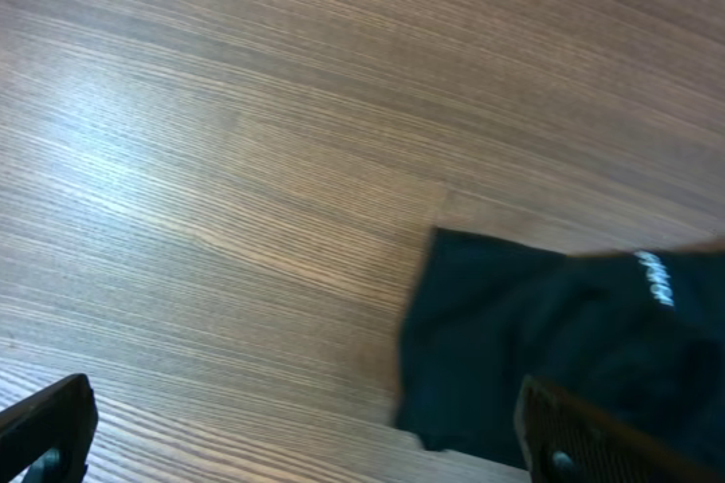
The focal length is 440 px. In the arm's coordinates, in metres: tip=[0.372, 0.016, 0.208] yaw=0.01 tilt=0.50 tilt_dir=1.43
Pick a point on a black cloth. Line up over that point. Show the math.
Black cloth: pixel (614, 326)
Spot straight below the gripper: (282, 301)
Gap right in the image ≈ 0.251 m
Gap up in the image ≈ -0.019 m
Image right, in the arm's axes = (cos(yaw), sin(yaw)) = (cos(0.01), sin(0.01)) = (1.000, 0.010)
Image up, in the arm's axes = (-sin(yaw), cos(yaw)) = (-0.010, 1.000)
Move = gap right * image right + gap up * image up = 0.251 * (1.000, 0.010) + (-0.019) * (-0.010, 1.000) = (0.251, -0.016) m
Goal = tip + move = (0.372, 0.016) + (0.251, -0.016) = (0.623, 0.000) m
Distance to move = sqrt(0.251^2 + (-0.016)^2) = 0.252 m
Lined up before moving (within 0.02 m)? 0.252 >= 0.02, so no
